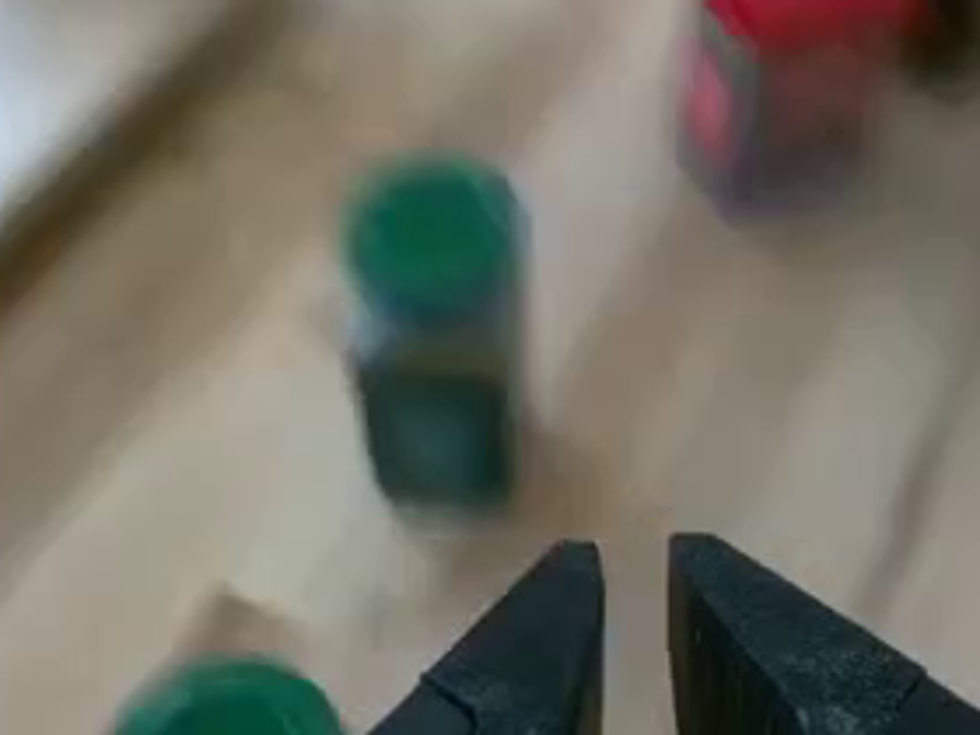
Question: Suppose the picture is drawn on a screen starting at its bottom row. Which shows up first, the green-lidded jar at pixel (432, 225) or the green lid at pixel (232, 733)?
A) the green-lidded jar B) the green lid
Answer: B

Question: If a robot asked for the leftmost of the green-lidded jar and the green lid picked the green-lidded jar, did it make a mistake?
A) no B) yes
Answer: B

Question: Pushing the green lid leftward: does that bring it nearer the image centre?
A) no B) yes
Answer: A

